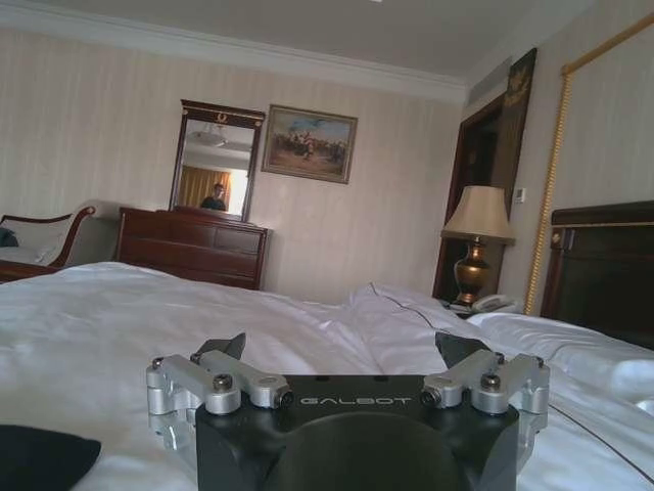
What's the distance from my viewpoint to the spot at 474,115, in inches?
132 inches.
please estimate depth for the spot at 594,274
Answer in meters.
1.66 meters.
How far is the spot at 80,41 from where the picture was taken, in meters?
3.49 meters.
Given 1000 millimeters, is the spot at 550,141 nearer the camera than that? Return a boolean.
False
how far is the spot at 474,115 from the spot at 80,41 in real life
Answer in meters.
3.48 meters.
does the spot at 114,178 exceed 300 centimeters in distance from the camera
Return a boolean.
True
